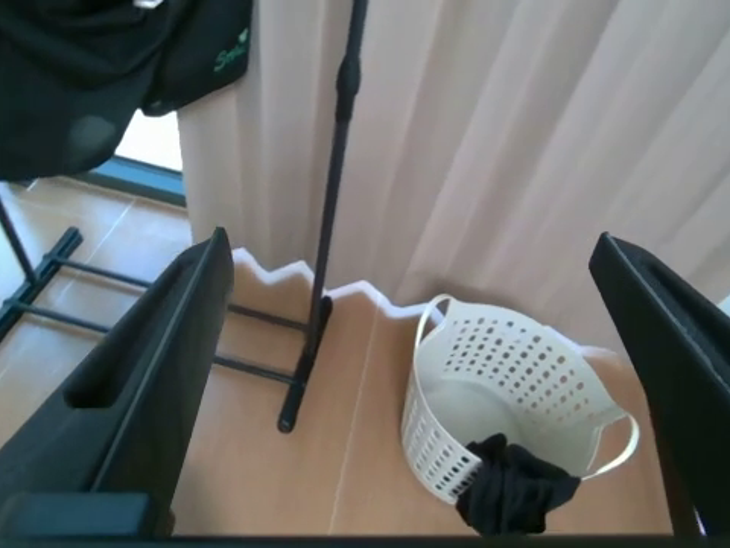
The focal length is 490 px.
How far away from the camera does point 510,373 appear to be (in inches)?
49.32

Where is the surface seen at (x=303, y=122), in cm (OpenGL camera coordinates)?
(-13.7, 34.0, -111.4)

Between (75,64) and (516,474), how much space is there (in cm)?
94.5

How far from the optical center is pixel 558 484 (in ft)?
2.867

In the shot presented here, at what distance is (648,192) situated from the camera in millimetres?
1030

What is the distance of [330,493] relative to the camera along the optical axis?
112.9 cm

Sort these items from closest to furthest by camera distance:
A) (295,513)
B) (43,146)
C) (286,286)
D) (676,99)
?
(43,146)
(676,99)
(295,513)
(286,286)

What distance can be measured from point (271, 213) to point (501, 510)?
0.860m

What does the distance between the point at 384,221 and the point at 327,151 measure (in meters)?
0.251

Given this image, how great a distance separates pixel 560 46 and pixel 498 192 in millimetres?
343

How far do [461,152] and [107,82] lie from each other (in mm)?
659

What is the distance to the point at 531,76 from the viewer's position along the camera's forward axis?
2.980ft

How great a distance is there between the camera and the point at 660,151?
952 mm

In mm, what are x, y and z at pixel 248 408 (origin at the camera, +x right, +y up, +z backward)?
(-285, -332, -1220)

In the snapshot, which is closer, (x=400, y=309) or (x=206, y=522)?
(x=206, y=522)

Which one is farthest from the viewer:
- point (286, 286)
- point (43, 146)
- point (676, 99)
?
point (286, 286)

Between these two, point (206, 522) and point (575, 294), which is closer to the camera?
point (206, 522)

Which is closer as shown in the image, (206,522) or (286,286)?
(206,522)

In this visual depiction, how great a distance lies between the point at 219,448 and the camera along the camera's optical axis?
1152 mm

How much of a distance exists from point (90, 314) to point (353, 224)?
2.402 feet

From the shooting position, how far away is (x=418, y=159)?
110.6cm

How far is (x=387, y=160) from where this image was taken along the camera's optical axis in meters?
1.136

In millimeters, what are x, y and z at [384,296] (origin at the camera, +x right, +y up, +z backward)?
(60, -67, -1494)
